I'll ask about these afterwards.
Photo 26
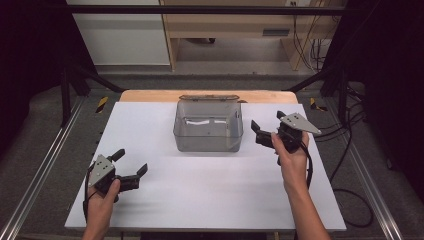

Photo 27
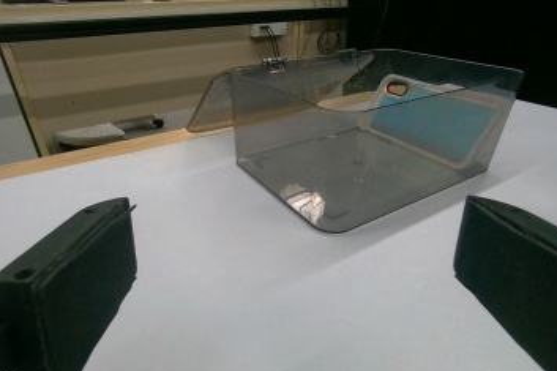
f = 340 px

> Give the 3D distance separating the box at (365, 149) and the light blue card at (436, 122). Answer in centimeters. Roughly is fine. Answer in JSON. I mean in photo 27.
{"value_cm": 7}
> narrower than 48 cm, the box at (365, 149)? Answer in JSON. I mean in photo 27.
{"value": true}
